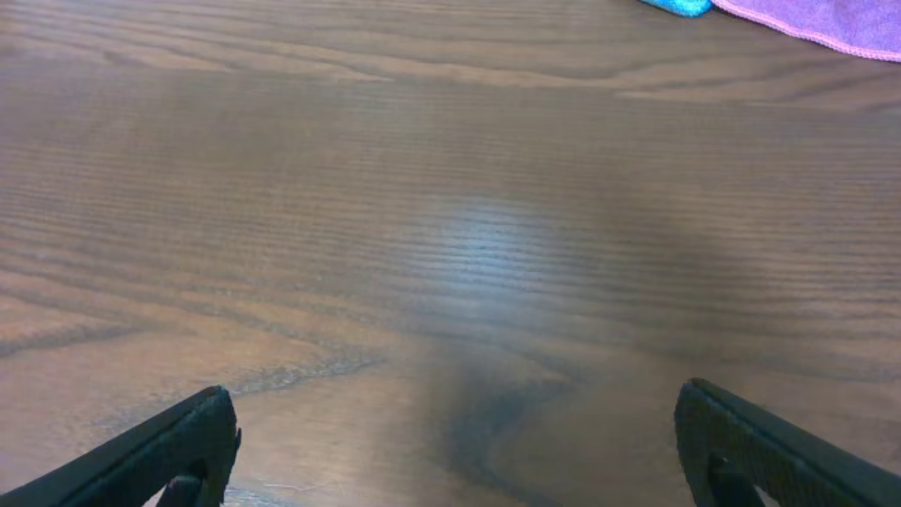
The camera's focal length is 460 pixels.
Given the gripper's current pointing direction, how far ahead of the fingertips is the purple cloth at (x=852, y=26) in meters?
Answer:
0.256 meters
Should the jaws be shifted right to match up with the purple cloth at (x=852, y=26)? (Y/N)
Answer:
Y
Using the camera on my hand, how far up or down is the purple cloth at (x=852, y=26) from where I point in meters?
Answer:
up 0.082 meters
